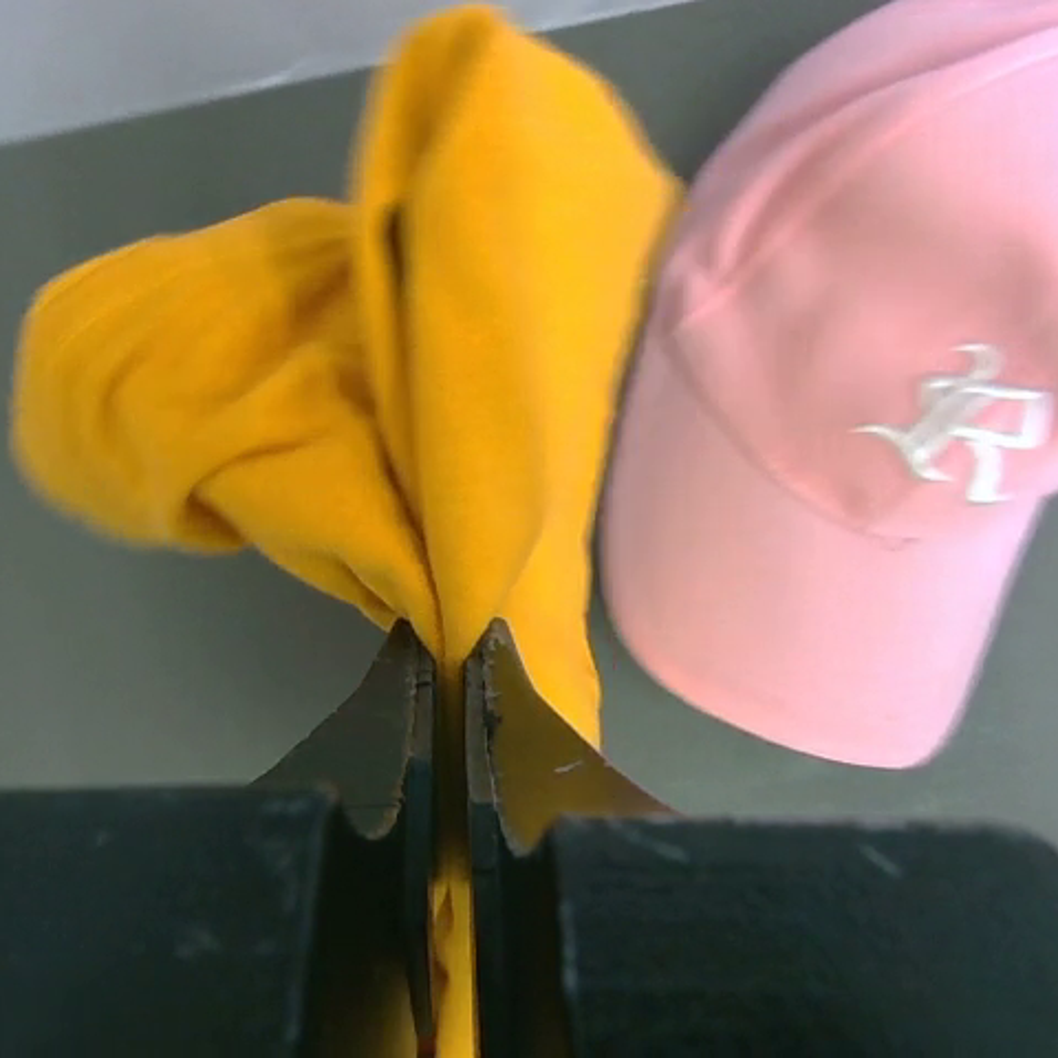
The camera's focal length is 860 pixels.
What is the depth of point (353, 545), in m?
0.130
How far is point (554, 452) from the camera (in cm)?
13.9
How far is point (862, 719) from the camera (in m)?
0.286
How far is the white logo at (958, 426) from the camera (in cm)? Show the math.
Real size ≈ 3.2 cm
Endpoints: (921, 477), (992, 381)
Size in the image = √((992 - 921)² + (477 - 381)²) = 119 px
Distance from the camera = focal length · real size / size in the image = 860 · 3.2 / 119 = 23.1 cm
